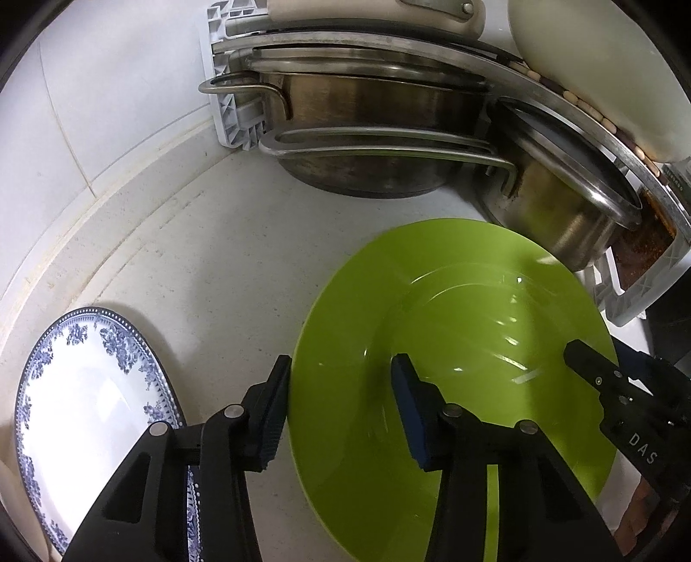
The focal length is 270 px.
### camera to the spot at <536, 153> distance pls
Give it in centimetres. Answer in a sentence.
By my estimate, the spot at <536, 153> is 11.3 centimeters from the camera.

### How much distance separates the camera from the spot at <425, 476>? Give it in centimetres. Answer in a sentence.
Along the camera's viewing axis, the spot at <425, 476> is 9.5 centimeters out.

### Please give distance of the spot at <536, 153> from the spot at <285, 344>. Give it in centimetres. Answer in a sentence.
Measured point to point, the spot at <536, 153> and the spot at <285, 344> are 18.6 centimeters apart.

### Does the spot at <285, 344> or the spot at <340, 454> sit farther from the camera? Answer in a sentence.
Of the spot at <285, 344> and the spot at <340, 454>, the camera is farther from the spot at <285, 344>.

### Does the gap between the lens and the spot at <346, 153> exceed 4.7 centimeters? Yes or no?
yes

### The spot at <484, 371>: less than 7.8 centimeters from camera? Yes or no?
no

